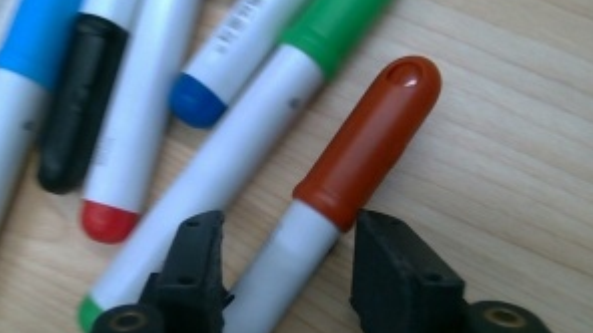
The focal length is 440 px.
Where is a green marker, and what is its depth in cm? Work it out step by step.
Position in the image: (321, 37)
Endpoints: (214, 129), (259, 164)
Apparent size = sqrt((259 - 214)^2 + (164 - 129)^2) = 57 px
Real size: about 1.4 cm
Distance = focal length * real size / apparent size = 440 * 1.4 / 57 = 10.8 cm
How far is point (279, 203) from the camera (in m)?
0.120
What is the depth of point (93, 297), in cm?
10.9
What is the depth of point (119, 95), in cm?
11.4
